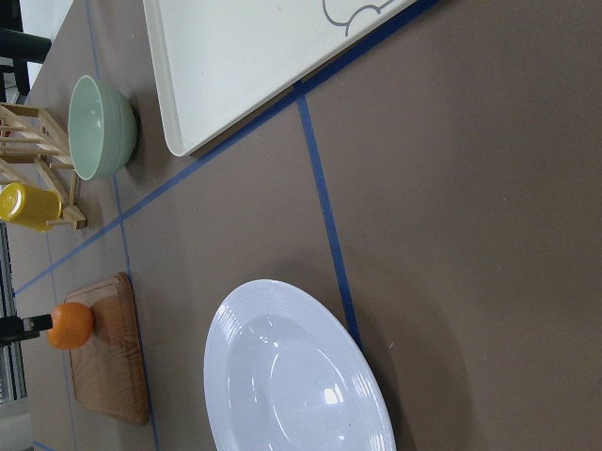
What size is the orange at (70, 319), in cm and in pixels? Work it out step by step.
Physical size ≈ 7.1 cm
Endpoints: (70, 303), (70, 348)
Apparent size = 348 - 303 = 45 px
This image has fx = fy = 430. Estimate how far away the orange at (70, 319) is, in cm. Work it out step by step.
Depth = focal length · physical size / apparent size = 430 · 7.1 / 45 = 67.8 cm
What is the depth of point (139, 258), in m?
0.600
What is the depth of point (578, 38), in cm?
21.6
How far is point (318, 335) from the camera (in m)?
0.319
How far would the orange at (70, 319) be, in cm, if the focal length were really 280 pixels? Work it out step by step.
Depth = focal length · physical size / apparent size = 280 · 7.1 / 45 = 44.2 cm
